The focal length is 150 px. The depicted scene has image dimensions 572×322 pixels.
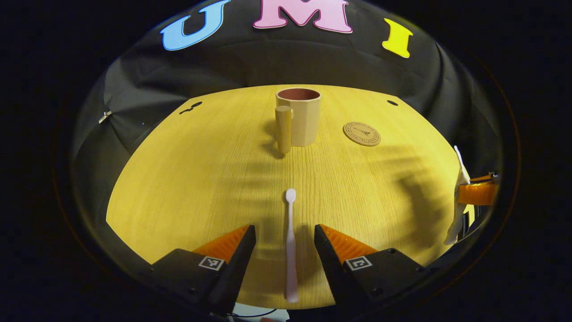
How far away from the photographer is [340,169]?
0.742ft

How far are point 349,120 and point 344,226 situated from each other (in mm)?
287

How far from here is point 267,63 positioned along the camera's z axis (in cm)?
42.8

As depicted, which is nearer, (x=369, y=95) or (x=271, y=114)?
(x=271, y=114)

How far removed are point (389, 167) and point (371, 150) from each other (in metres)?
0.056

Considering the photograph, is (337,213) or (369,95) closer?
(337,213)

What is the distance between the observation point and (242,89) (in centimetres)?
52.8

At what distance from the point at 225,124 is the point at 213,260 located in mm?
349

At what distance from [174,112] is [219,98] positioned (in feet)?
0.746

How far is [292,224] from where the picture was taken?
0.170m

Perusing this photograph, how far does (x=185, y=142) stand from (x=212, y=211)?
23.5 centimetres

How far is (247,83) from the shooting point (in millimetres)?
520

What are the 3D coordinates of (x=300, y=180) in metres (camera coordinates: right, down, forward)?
(0.023, 0.028, 0.216)

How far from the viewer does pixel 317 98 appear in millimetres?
200

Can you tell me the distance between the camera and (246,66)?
0.434 metres

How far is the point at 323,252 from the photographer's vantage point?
0.101 m

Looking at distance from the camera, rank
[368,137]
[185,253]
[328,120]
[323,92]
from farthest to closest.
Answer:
[323,92], [328,120], [368,137], [185,253]

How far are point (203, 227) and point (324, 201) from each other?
0.182 metres

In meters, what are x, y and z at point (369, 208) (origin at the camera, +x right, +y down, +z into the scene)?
(0.124, 0.074, 0.175)

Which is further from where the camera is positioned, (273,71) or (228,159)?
(273,71)

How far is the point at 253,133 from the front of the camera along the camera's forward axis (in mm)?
302

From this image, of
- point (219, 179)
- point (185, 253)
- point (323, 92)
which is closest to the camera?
point (185, 253)

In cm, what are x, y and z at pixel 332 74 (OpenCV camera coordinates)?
(19.8, -42.4, 46.2)
